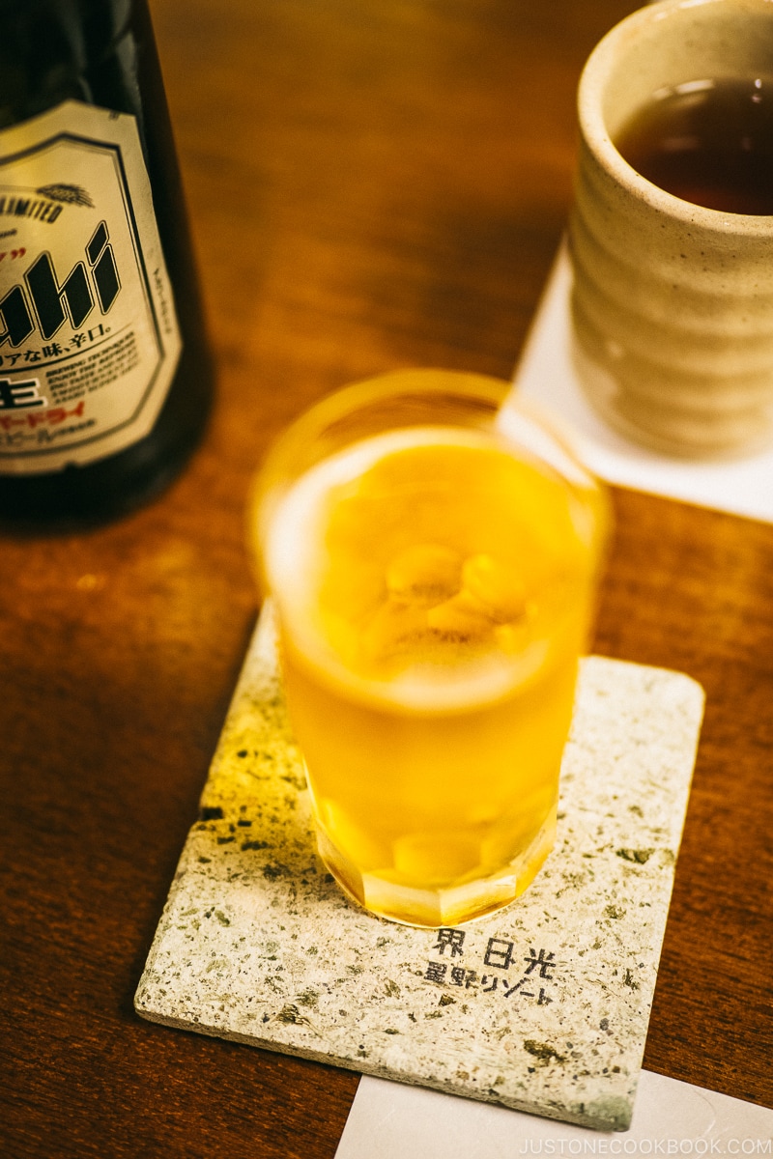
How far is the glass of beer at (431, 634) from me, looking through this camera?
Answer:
Estimated at 271mm.
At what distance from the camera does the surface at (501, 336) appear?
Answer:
The surface at (501, 336) sits about 372mm away.
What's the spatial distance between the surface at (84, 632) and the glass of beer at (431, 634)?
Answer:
Just about 97mm.
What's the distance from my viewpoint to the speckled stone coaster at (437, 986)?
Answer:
Depth: 284mm.
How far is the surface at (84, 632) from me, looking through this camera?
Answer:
It's about 336mm away.
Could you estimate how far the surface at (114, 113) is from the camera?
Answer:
Approximately 280mm.
